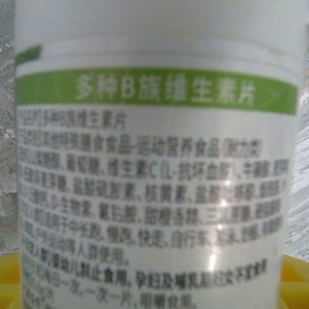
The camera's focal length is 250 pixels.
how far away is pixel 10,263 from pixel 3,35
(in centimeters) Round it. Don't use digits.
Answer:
nine centimetres
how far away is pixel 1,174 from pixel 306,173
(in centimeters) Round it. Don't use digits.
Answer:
sixteen centimetres
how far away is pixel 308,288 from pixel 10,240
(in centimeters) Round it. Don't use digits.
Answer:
thirteen centimetres
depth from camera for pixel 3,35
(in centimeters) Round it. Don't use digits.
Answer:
ten centimetres
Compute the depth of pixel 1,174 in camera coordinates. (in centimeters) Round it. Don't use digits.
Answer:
twelve centimetres
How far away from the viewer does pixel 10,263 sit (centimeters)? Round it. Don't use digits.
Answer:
seven centimetres
